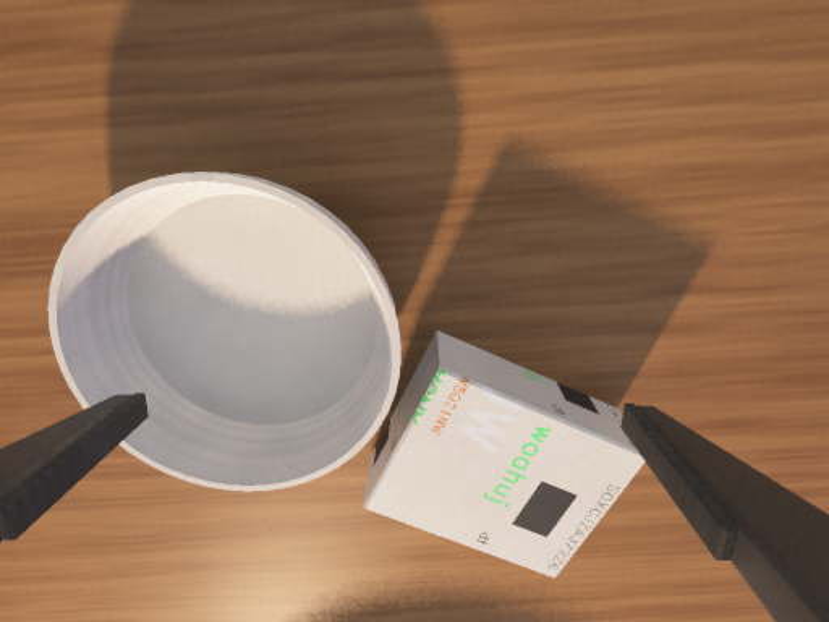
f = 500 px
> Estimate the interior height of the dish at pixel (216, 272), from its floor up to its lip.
2.1 centimeters
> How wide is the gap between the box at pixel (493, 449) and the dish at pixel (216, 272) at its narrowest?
0.6 centimeters
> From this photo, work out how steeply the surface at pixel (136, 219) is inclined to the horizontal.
70°
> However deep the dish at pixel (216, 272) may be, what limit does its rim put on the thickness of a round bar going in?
8.2 centimeters
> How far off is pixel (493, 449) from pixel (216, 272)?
8.9 centimeters
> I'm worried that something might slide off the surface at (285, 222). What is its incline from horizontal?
0°
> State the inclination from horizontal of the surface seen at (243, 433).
65°
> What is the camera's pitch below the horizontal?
68°
